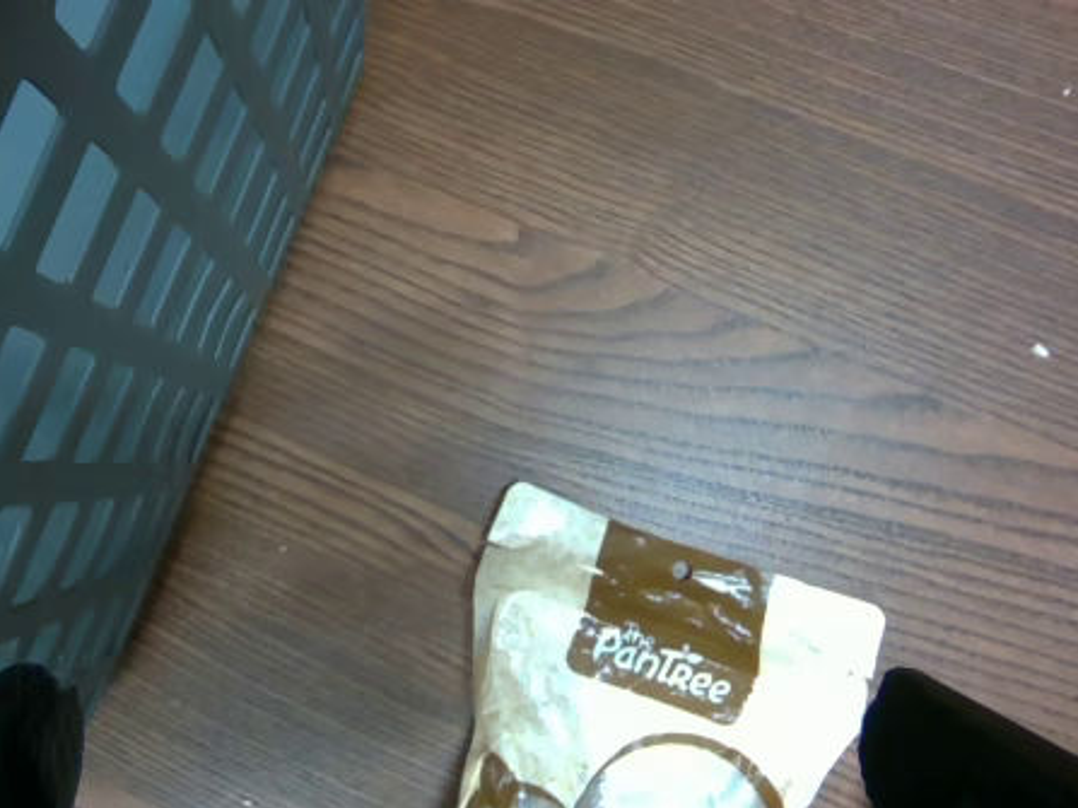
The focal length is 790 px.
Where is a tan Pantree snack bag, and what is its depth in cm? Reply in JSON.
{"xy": [674, 671], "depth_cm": 29.9}
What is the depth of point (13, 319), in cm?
15.3
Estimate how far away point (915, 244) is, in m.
0.324
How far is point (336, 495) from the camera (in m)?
0.328
